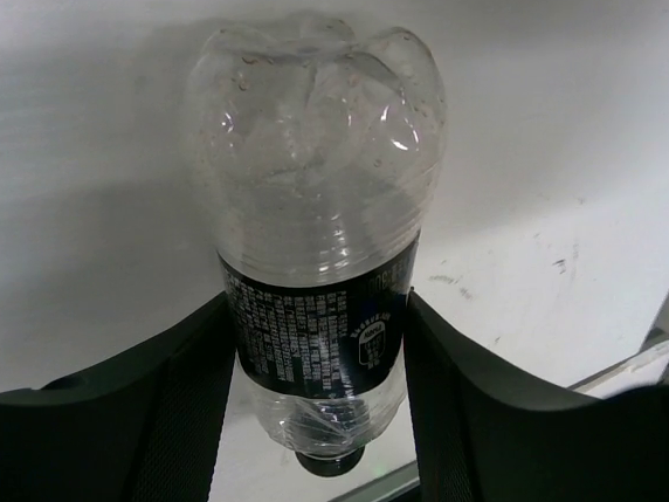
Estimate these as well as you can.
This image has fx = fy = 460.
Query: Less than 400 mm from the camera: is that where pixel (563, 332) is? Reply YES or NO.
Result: YES
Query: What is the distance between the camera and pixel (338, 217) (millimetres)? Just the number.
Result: 105
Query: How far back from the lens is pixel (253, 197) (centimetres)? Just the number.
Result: 10.3
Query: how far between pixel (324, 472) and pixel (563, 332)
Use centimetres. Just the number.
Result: 20.6
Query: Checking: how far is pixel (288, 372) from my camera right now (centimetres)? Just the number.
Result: 12.1
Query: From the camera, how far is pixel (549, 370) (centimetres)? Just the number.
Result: 31.5
